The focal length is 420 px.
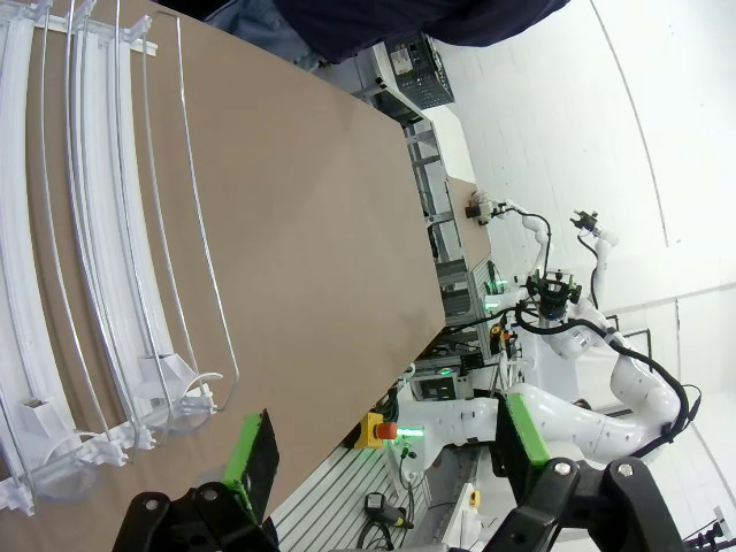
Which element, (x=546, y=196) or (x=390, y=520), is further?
(x=546, y=196)

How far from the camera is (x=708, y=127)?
334.0cm

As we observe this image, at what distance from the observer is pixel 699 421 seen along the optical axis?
3.50 metres

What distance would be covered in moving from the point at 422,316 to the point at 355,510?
47.2 cm

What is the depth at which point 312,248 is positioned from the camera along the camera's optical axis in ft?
1.95

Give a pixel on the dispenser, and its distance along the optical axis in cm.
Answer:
(92,230), 28.1 cm

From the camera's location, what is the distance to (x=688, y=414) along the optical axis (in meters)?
0.71

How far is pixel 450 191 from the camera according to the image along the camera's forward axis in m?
2.53

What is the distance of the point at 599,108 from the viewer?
3871 millimetres

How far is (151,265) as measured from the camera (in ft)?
1.09

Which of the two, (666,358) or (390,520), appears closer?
(390,520)

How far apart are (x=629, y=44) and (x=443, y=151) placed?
3.24 metres

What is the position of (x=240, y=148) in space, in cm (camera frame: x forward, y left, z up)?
(47.8, 15.7, 16.4)

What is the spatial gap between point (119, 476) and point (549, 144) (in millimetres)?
4802

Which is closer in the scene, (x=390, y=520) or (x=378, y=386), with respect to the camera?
(x=378, y=386)

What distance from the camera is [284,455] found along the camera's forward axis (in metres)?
0.45

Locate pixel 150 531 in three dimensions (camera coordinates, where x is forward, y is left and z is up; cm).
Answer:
(7.8, 5.2, -6.0)

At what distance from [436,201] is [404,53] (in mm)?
3001
